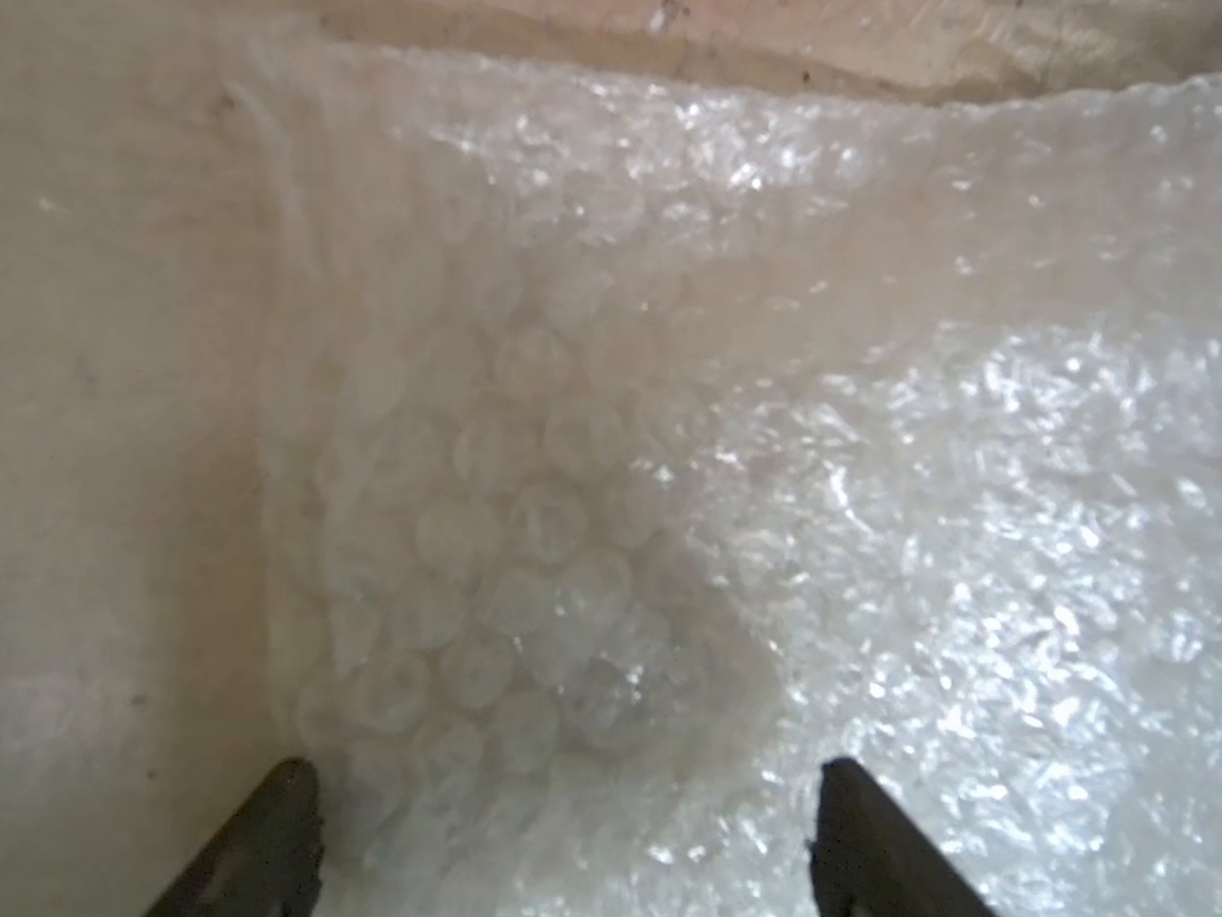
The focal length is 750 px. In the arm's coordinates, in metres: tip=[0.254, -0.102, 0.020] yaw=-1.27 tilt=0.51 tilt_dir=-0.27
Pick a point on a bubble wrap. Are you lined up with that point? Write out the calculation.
Bubble wrap: at (1005, 531)
Spot straight below the gripper: (545, 756)
Gap right in the picture: about 0.077 m
Gap up in the picture: about 0.025 m
Picture right, in the arm's axes = (cos(yaw), sin(yaw)) = (cos(-1.27), sin(-1.27)) = (0.296, -0.955)
Picture up, in the arm's axes = (-sin(yaw), cos(yaw)) = (0.955, 0.296)
Move = gap right * picture right + gap up * picture up = 0.077 * (0.296, -0.955) + 0.025 * (0.955, 0.296) = (0.047, -0.066) m
Target = tip + move = (0.254, -0.102) + (0.047, -0.066) = (0.301, -0.168) m
Length of the move = sqrt(0.047^2 + (-0.066)^2) = 0.081 m
Lined up (within 0.02 m)? 0.081 >= 0.02, so no
